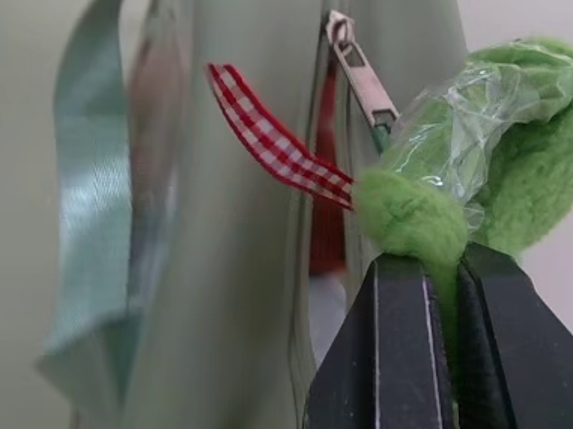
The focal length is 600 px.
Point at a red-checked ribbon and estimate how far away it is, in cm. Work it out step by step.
Position in the image: (268, 140)
Opposite edges: (209, 79), (342, 207)
Size in pixels = sqrt((342 - 209)^2 + (207 - 79)^2) = 185 px
Physical size: about 3.3 cm
Distance = focal length * physical size / size in pixels = 600 * 3.3 / 185 = 10.7 cm
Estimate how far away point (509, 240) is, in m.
0.11
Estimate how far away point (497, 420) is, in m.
0.06
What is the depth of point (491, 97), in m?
0.10
